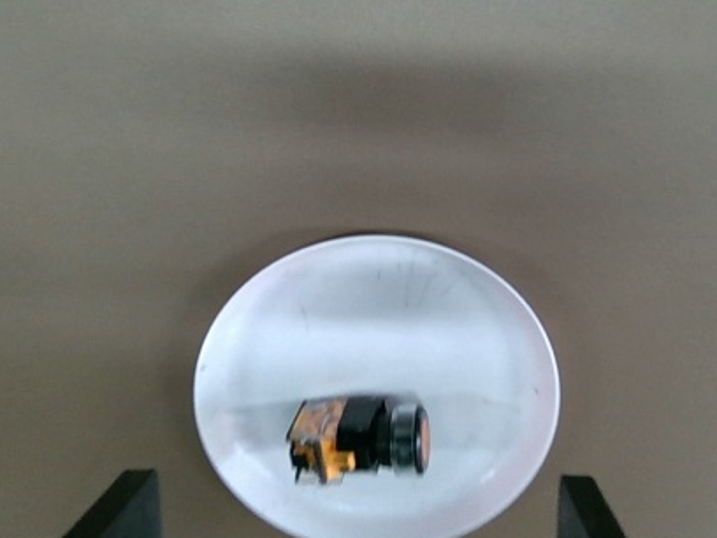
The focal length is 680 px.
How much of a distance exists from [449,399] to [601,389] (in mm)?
82

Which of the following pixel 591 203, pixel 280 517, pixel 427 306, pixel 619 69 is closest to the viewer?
pixel 619 69

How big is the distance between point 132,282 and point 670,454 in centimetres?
30.3

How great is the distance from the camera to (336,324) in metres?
0.351

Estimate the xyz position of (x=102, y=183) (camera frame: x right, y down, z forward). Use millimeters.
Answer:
(-121, -41, 332)

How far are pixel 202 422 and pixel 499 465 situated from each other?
16.0 cm

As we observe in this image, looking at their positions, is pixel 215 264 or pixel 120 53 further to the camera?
pixel 215 264

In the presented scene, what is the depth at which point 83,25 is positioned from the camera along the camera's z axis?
0.307m

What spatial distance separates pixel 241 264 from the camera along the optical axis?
0.343 m

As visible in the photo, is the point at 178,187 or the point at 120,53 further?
the point at 178,187

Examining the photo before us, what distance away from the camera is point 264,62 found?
30.7 cm

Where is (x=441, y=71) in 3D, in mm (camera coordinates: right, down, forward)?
(38, -90, 304)

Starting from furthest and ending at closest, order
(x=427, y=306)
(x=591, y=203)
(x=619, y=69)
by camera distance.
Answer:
(x=427, y=306)
(x=591, y=203)
(x=619, y=69)

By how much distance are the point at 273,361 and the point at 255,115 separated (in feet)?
0.415

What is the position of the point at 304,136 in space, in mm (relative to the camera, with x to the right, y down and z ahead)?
(-25, -62, 318)

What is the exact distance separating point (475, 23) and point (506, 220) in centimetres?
9.3

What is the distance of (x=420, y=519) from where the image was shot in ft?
1.257

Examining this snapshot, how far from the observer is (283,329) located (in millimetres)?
352

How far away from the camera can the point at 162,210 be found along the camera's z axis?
0.335 m

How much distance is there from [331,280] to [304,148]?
2.61 inches

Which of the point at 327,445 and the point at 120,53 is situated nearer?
the point at 120,53

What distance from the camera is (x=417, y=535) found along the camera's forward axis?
1.249 ft

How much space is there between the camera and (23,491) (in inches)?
15.75
